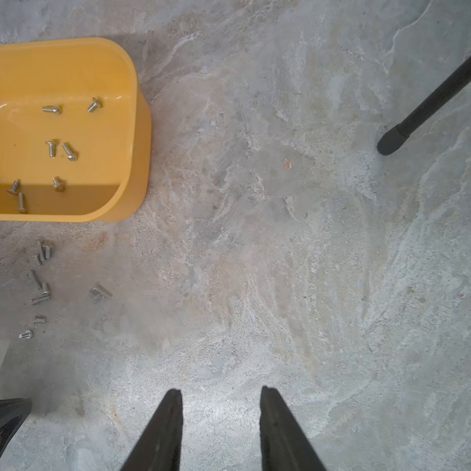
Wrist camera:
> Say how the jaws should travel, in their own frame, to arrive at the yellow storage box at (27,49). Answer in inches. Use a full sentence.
The fingertips will meet the yellow storage box at (27,49) after a gripper-frame move of 7.7 inches to the left, 5.4 inches up and 10.0 inches forward.
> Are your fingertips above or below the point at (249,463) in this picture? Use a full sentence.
In the picture, the fingertips are above the point at (249,463).
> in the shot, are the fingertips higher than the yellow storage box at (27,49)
No.
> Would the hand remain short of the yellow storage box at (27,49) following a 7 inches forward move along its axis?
Yes.
